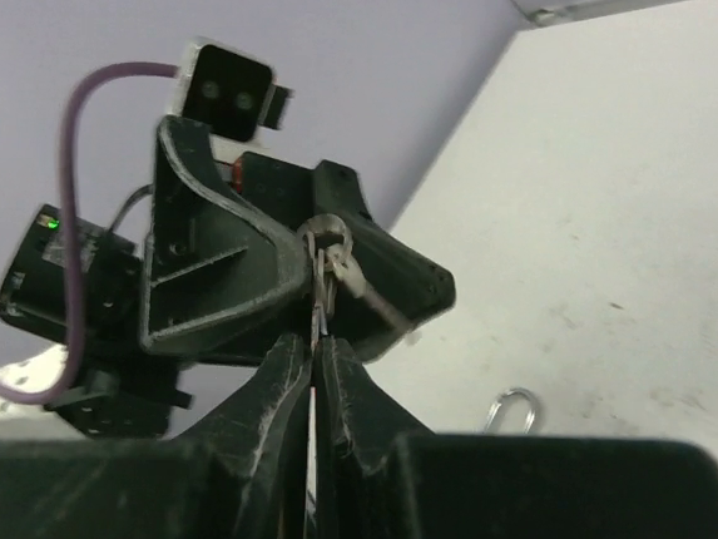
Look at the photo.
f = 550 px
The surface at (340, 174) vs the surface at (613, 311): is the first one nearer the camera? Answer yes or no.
yes
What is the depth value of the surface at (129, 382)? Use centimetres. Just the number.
29.9
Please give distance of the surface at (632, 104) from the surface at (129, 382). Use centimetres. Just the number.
57.0
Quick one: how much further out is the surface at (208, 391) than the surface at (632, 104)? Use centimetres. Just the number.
20.6
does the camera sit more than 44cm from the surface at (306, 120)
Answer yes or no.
yes
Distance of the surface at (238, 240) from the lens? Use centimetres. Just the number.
18.0
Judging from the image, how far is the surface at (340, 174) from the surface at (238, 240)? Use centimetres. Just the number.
9.5
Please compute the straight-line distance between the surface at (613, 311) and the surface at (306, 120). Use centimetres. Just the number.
47.7
